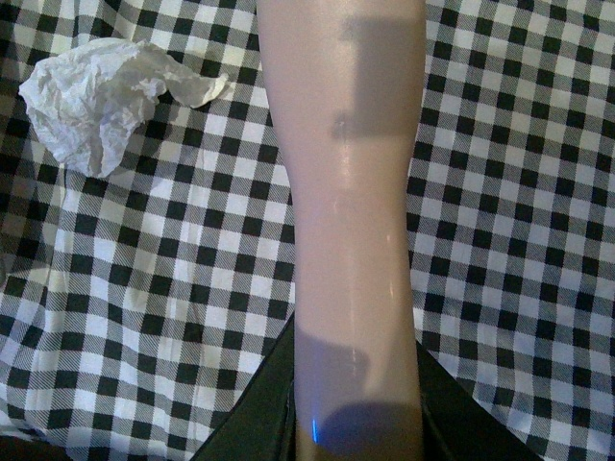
What's the depth of the brush handle near (352,241) in this frame?
Maybe 7.5 cm.
Where along the depth axis is the spot at pixel (62,191), counting from the camera?
It's about 20.2 cm away.
Give the depth of the spot at pixel (123,245) relative to the camera.
About 19.5 cm from the camera.
the depth at the spot at pixel (493,55)?
21.9 cm or so.
What's the camera's distance to the spot at pixel (177,232)?
The camera is 20.3 cm from the spot at pixel (177,232).
Is the spot at pixel (331,343) less than 15 cm from the camera? Write 1 for yes and 0 for no.
1
Where along the depth axis is the spot at pixel (473,23), counting from the camera?
About 22.0 cm from the camera.
